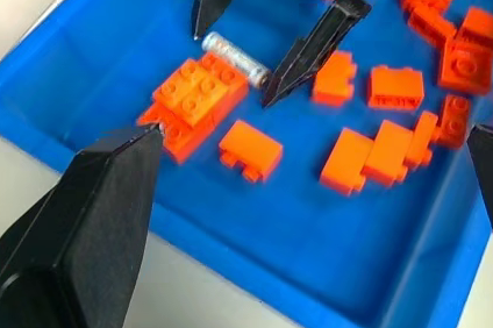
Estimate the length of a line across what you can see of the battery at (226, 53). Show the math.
True span ≈ 4.5 cm
Endpoints: (204, 37), (264, 80)
Apparent span = √((264 - 204)² + (80 - 37)²) = 74 px
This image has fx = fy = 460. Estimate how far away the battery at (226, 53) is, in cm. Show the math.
Distance = focal length · true span / apparent span = 460 · 4.5 / 74 = 28.0 cm
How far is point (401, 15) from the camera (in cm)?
29.4
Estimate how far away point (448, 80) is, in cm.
26.3
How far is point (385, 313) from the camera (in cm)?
21.1
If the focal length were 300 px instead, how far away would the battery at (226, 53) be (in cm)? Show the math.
Distance = focal length · true span / apparent span = 300 · 4.5 / 74 = 18.2 cm
